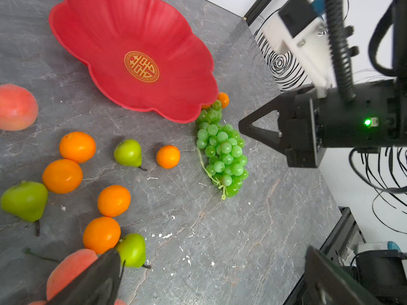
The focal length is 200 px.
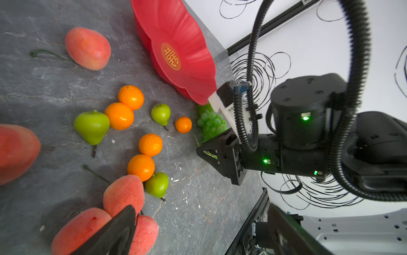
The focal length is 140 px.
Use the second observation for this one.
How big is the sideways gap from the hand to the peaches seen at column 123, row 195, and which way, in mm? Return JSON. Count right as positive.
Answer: {"right_mm": -78}
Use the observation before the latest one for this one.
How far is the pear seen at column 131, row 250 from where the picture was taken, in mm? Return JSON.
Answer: {"estimate_mm": 203}
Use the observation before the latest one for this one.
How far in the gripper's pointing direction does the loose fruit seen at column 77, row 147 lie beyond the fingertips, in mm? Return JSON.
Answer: {"estimate_mm": 127}
